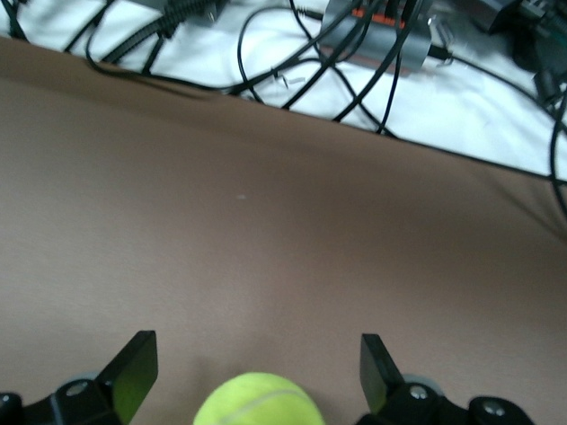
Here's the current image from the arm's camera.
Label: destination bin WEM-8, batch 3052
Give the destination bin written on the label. WEM-8
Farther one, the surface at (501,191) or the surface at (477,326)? the surface at (501,191)
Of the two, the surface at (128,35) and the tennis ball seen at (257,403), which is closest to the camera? the tennis ball seen at (257,403)
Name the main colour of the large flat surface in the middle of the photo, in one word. brown
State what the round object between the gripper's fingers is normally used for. playing tennis
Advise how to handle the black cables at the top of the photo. move them gently, without pulling or snagging
